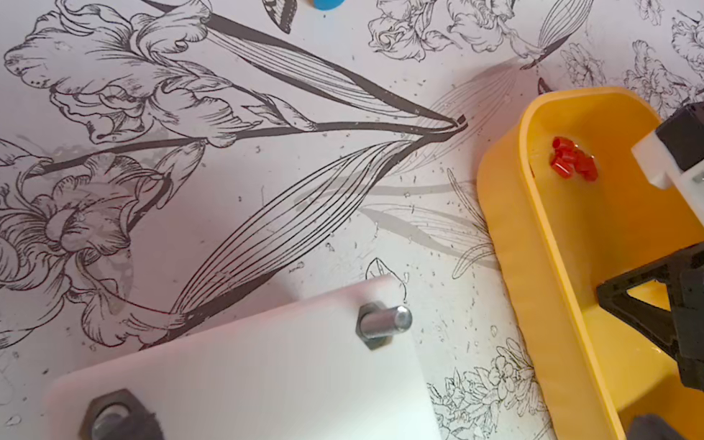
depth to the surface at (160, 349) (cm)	14.6
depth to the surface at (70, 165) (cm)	25.0
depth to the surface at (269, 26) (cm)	31.2
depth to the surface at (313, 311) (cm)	16.4
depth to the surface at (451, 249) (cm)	32.4
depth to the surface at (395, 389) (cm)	16.8
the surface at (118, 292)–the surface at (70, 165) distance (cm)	6.3
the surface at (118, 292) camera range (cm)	24.6
